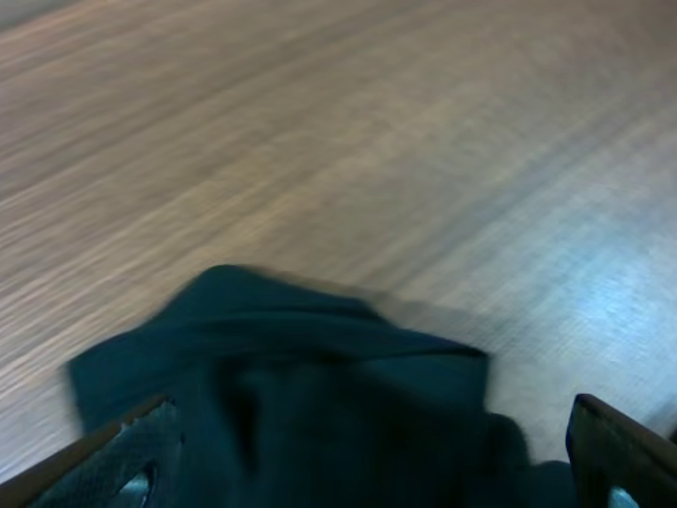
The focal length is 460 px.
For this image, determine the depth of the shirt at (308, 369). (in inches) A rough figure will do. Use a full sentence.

The camera sees the shirt at (308, 369) at a depth of 7 inches.

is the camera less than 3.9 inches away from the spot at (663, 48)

No

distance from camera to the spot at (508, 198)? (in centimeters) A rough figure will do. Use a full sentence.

In camera coordinates, the spot at (508, 198) has a depth of 21 centimeters.

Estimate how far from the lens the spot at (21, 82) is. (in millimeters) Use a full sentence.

Relative to the camera, the spot at (21, 82) sits at a depth of 232 millimeters.

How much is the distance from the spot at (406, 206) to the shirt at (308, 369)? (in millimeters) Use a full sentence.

The real-world distance between the spot at (406, 206) and the shirt at (308, 369) is approximately 84 millimeters.

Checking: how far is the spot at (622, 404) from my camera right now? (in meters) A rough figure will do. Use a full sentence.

Looking through the camera, the spot at (622, 404) is about 0.17 meters away.

